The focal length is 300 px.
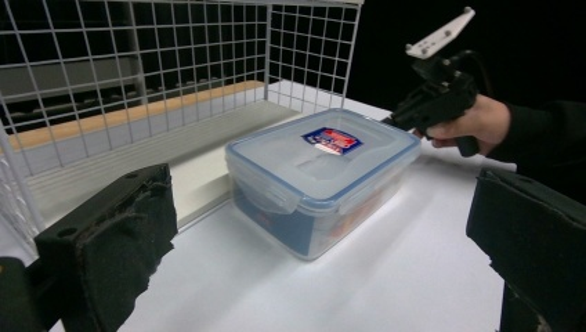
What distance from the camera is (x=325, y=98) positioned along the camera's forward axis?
2.065 ft

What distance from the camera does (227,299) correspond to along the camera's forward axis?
0.217 m

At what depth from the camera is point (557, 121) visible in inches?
13.96

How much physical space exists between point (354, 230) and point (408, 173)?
0.151 m

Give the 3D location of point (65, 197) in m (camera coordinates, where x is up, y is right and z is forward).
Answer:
(-0.028, -0.209, 0.274)

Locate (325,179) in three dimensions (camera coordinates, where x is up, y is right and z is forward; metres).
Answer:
(-0.011, 0.027, 0.250)

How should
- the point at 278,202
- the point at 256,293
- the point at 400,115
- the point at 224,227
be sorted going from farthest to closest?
1. the point at 400,115
2. the point at 224,227
3. the point at 278,202
4. the point at 256,293

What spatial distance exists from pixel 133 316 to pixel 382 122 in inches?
12.38

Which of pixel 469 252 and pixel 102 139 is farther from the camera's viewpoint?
pixel 102 139

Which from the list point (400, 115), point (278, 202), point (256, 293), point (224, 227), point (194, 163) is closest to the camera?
point (256, 293)

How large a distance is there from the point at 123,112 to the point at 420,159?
454mm

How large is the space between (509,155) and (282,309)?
350 millimetres

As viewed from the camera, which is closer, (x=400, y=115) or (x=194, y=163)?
(x=194, y=163)

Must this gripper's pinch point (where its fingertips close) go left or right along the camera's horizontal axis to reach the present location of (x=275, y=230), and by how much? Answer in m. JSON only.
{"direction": "left", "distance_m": 0.025}

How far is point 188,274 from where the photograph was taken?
23.2 centimetres

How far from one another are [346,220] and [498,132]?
0.249 m

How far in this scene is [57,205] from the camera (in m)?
0.263

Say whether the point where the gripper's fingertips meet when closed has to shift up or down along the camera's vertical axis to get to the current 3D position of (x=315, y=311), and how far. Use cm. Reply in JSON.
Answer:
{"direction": "down", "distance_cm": 9.7}

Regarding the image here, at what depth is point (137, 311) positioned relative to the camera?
202 mm

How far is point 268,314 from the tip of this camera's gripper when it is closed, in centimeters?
13.9

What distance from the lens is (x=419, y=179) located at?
1.275 ft

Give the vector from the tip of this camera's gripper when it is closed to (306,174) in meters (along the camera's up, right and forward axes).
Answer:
(0.000, 0.001, 0.140)

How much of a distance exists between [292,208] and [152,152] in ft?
0.685

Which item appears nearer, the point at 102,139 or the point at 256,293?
the point at 256,293

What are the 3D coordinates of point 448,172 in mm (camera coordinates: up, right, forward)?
(-8, 214, 412)

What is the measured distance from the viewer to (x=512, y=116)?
1.186ft

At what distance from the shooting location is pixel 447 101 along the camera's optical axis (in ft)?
1.133
